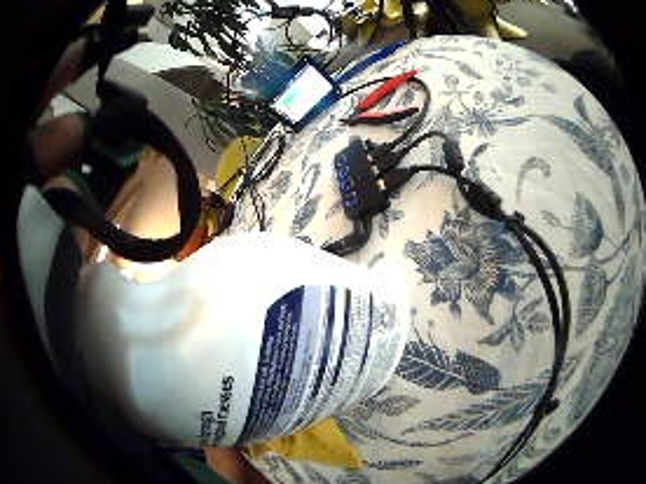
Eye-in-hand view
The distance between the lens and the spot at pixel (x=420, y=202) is 12 cm.
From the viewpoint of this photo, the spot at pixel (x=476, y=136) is 9 cm away.
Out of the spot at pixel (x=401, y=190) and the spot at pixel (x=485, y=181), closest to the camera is the spot at pixel (x=485, y=181).
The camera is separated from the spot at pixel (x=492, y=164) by 8 cm.
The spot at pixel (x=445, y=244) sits 10 cm from the camera.
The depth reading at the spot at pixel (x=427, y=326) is 9 cm.
